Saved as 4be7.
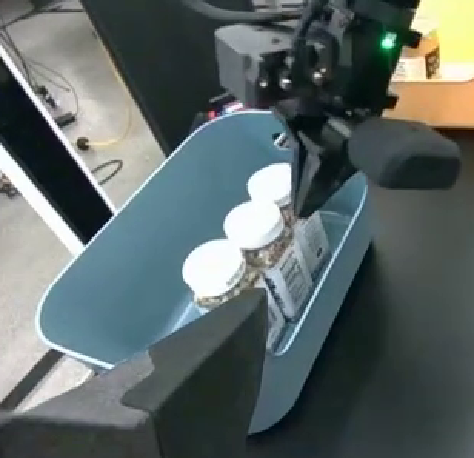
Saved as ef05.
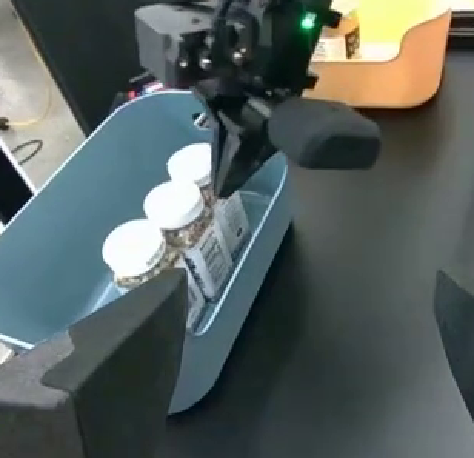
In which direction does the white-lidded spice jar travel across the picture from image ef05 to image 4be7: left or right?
right
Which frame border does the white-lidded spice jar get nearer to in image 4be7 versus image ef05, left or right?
right
